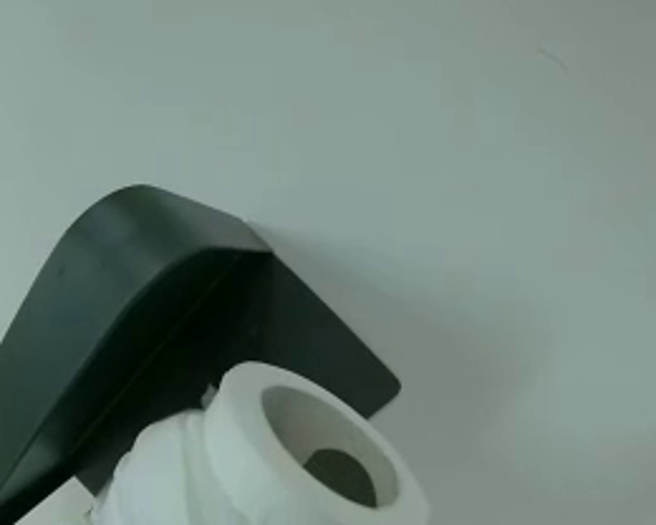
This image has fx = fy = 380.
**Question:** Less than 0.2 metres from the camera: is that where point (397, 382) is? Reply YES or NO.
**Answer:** YES.

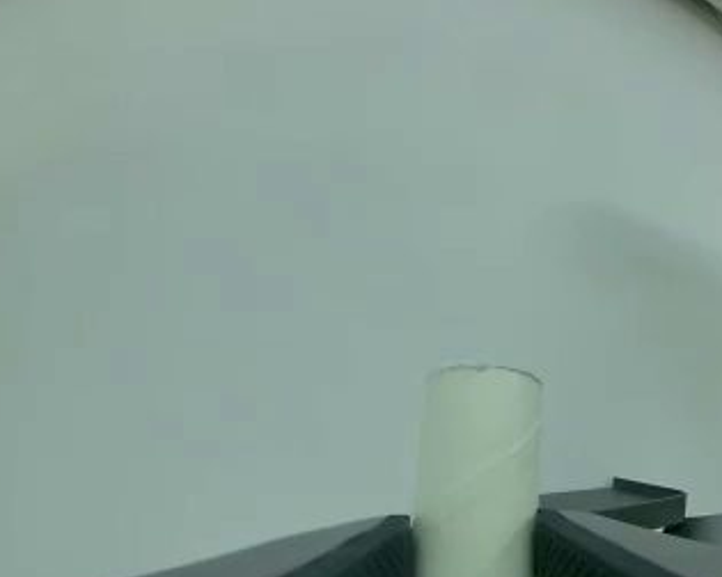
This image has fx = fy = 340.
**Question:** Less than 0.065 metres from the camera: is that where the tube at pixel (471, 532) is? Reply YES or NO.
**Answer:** NO.

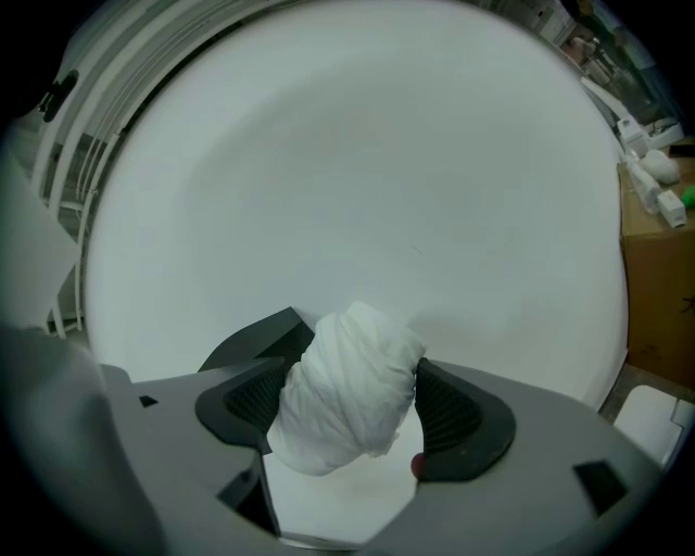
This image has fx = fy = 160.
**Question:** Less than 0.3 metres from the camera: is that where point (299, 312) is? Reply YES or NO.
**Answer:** YES.

